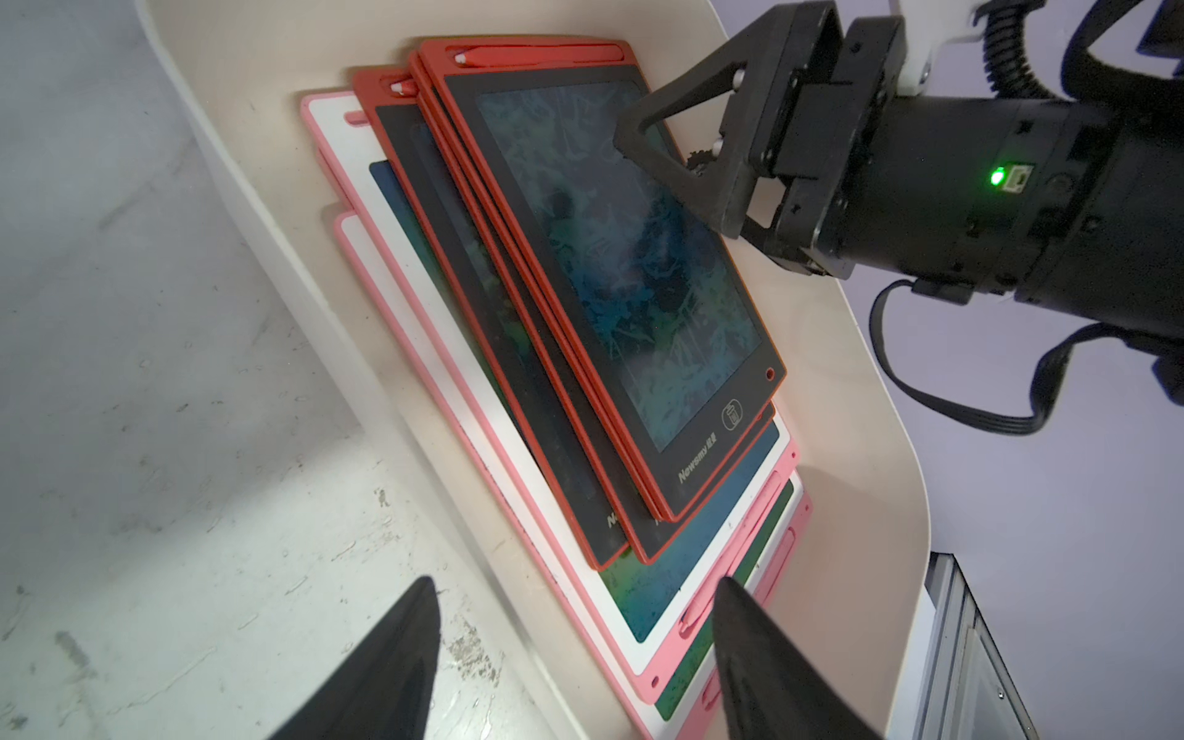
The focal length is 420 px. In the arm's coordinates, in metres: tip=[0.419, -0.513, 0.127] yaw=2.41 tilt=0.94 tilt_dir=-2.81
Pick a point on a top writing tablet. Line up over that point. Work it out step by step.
Top writing tablet: pixel (615, 256)
Where the gripper would land: (456, 560)
Offset right in the picture ~ 0.054 m
Offset up in the picture ~ 0.129 m
Picture right, in the arm's axes = (cos(yaw), sin(yaw)) = (cos(2.41), sin(2.41)) = (-0.744, 0.668)
Picture up, in the arm's axes = (-sin(yaw), cos(yaw)) = (-0.668, -0.744)
Move = offset right * picture right + offset up * picture up = 0.054 * (-0.744, 0.668) + 0.129 * (-0.668, -0.744) = (-0.126, -0.060) m
Target = tip + move = (0.419, -0.513) + (-0.126, -0.060) = (0.293, -0.573) m
Length of the move = sqrt((-0.126)**2 + (-0.060)**2) = 0.140 m
Already lined up (within 0.02 m)? 0.140 >= 0.02, so no
